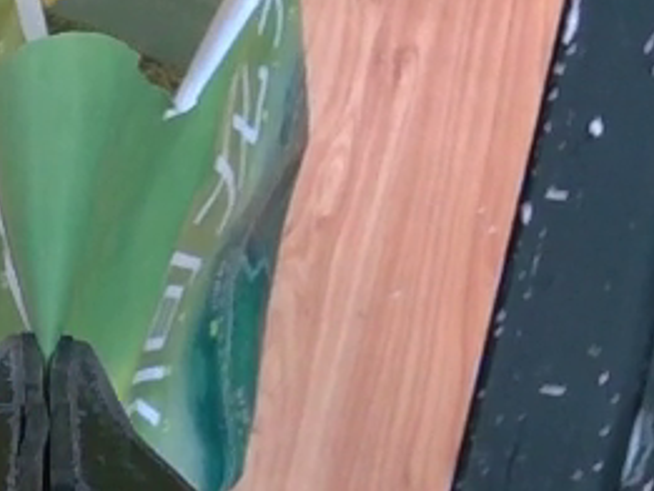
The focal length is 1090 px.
Looking through the camera, the spot at pixel (x=612, y=274) is about 472 millimetres away.
Along the camera's viewing axis, the spot at pixel (x=539, y=196) is 467 millimetres out.
The spot at pixel (x=204, y=181) has a depth from the camera of 191 millimetres.
The distance from the camera to the spot at pixel (x=68, y=349) is 133 millimetres.
A straight line from the spot at pixel (x=519, y=279) to the spot at pixel (x=68, y=349) would be 348 millimetres long.
